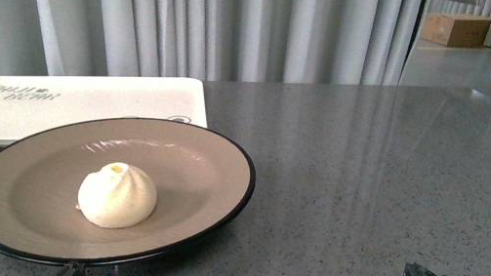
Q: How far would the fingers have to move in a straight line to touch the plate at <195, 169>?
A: 0.255 m
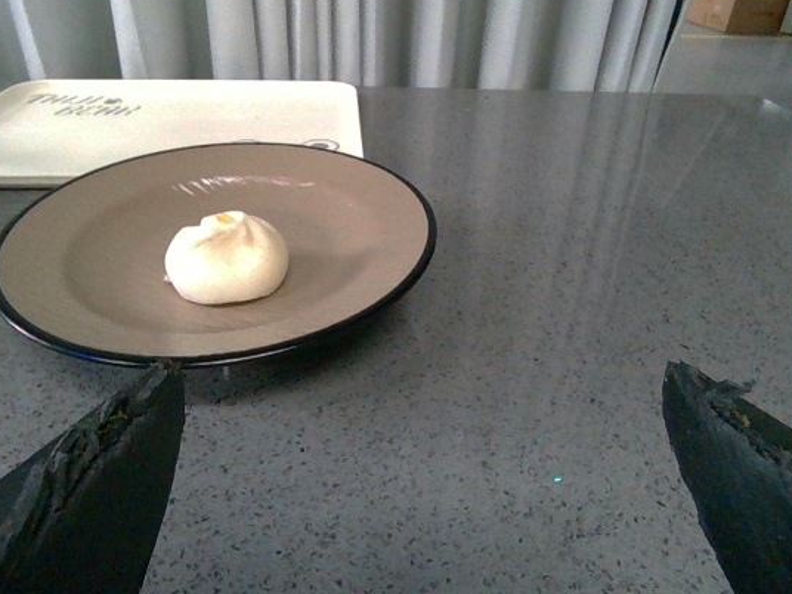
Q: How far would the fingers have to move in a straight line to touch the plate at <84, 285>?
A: 0.236 m
